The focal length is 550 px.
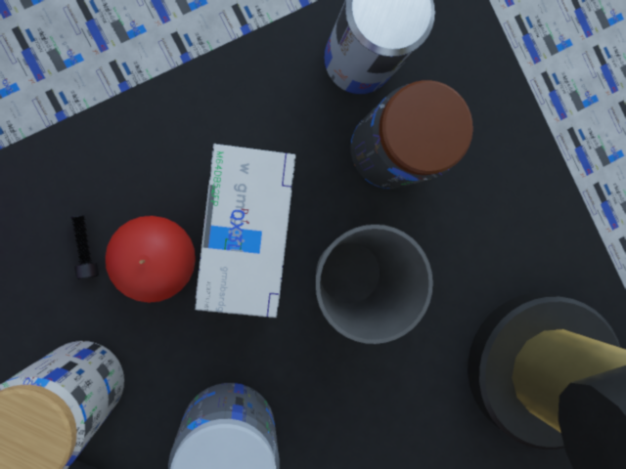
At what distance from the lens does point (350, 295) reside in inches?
20.14

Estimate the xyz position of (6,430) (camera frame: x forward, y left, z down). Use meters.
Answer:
(0.346, 0.194, 0.124)

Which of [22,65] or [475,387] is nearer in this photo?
[475,387]

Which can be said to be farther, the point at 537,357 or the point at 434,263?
the point at 434,263

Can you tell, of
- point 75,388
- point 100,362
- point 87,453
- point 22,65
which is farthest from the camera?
point 22,65

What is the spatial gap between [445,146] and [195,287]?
254 mm

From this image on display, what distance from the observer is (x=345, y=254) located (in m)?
0.510

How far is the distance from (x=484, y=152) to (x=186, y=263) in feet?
0.986

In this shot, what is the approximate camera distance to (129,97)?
490 mm

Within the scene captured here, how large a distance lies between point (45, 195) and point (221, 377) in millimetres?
226

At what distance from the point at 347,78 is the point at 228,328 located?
24.9cm

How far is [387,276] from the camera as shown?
49.4cm

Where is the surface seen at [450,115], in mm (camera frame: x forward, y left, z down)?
(403, -101, -88)

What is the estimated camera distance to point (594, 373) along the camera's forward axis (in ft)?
1.308

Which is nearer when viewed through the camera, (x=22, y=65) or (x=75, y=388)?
(x=75, y=388)

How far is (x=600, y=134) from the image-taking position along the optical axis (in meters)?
1.523

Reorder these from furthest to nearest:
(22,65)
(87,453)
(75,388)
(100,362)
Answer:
(22,65)
(87,453)
(100,362)
(75,388)

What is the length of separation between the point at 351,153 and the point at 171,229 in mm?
177

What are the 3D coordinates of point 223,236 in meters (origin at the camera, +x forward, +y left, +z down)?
(0.416, 0.068, 0.002)

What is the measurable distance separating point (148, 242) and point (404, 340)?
0.254 metres

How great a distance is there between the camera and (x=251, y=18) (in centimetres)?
140.8

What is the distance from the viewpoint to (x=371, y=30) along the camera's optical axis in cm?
39.1

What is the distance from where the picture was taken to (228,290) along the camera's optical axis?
0.417 m
